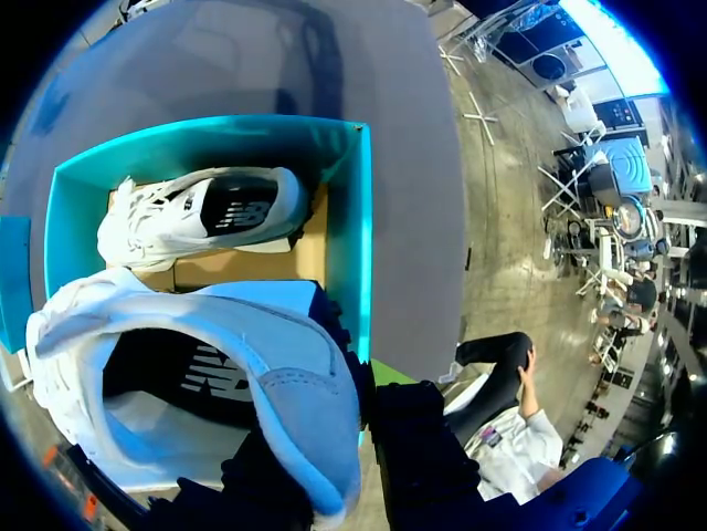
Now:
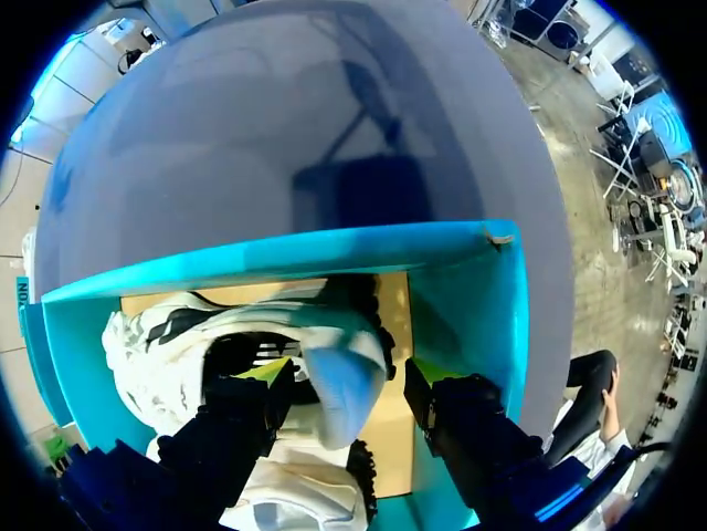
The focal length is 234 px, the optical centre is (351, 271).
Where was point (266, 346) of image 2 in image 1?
[234, 204]
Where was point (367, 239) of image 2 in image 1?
[310, 120]
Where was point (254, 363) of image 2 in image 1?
[224, 216]
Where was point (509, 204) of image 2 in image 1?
[410, 159]
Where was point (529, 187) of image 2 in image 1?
[430, 153]
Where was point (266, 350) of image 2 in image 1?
[234, 207]
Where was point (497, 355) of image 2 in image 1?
[357, 174]
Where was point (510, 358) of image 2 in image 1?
[361, 170]
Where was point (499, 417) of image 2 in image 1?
on the gripper
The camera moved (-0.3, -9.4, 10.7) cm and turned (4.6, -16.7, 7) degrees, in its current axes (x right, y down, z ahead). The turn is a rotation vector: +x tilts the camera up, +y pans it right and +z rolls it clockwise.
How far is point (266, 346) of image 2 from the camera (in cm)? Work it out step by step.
In image 1: (234, 204)
Lens distortion: too large to triangulate
Estimated depth ≈ 15.1 cm
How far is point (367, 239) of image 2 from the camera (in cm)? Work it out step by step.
In image 1: (310, 120)
Lens distortion: too large to triangulate
Estimated depth ≈ 6.0 cm
